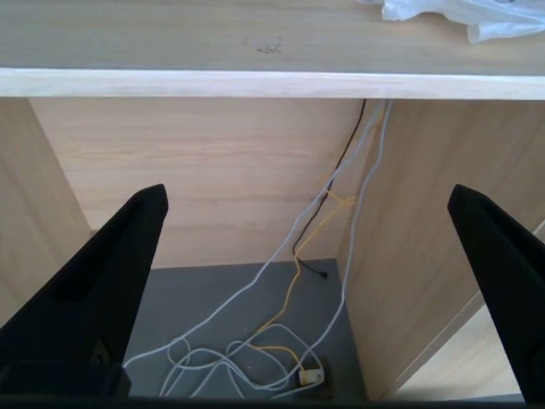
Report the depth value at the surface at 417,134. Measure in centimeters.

71.2 centimeters

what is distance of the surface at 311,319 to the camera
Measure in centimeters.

114.5 centimeters

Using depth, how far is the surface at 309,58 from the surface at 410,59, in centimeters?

6.6 centimeters

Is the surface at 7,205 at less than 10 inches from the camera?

no

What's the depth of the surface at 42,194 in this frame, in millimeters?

806 millimeters

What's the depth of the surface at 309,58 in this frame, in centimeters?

22.7 centimeters

